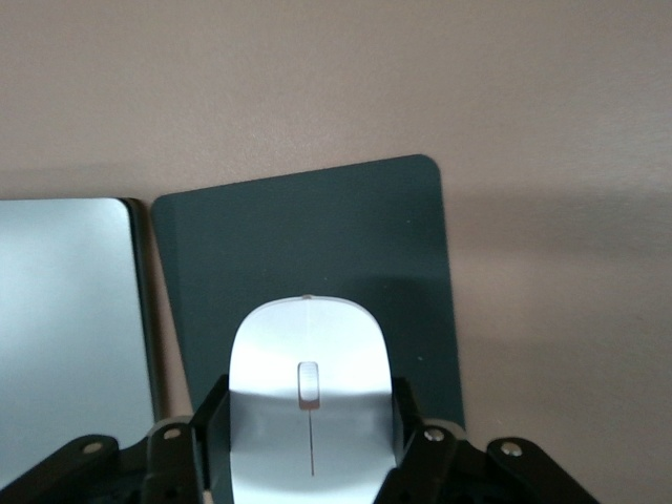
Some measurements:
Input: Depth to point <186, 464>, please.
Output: 3.7in
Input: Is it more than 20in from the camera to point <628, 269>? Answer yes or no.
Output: no
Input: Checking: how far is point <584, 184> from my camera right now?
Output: 7.5in
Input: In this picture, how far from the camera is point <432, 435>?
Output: 4.5in
